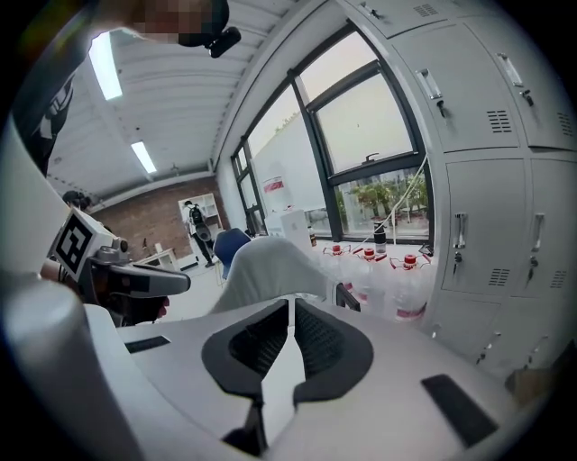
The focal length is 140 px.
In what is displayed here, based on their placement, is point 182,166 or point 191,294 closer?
point 191,294

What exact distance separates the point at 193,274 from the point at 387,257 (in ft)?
12.665

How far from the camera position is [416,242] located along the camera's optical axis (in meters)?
0.904

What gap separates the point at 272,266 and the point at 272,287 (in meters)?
0.097

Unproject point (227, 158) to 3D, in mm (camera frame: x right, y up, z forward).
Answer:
(-1743, 1991, 3216)

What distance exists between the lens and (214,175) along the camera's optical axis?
12.478 feet

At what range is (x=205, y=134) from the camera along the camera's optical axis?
2.289m

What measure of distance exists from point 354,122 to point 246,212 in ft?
10.520

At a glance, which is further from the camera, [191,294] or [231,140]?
[231,140]

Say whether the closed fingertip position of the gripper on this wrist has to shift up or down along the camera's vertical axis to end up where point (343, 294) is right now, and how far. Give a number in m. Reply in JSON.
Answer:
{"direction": "down", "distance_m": 0.135}

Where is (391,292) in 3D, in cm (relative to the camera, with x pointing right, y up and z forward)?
(56.4, -34.5, 63.2)

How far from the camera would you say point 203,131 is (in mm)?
2155

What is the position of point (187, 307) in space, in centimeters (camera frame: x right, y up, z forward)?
(-160.2, -116.3, 160.8)

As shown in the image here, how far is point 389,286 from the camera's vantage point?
25.45 inches

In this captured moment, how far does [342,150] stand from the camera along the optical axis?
118.7 centimetres

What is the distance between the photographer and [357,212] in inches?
53.37

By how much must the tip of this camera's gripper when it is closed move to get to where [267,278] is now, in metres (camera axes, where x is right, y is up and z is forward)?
(-0.102, -0.156, 0.470)

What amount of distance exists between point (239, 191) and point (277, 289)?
11.259 feet

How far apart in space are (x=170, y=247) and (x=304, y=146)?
4282 mm

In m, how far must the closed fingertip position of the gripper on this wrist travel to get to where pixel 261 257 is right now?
0.491

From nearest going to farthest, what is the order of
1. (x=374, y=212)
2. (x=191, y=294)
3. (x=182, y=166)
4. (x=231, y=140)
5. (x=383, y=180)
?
1. (x=383, y=180)
2. (x=374, y=212)
3. (x=191, y=294)
4. (x=231, y=140)
5. (x=182, y=166)

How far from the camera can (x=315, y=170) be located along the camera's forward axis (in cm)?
152.1

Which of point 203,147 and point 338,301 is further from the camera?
point 203,147

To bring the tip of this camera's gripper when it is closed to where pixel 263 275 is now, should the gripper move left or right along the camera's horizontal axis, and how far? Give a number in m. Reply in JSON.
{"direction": "left", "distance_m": 0.118}

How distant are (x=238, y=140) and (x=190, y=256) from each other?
3430 mm

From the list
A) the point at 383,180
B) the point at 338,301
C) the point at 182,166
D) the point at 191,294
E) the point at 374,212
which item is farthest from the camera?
the point at 182,166

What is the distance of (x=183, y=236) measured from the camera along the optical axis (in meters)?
3.368
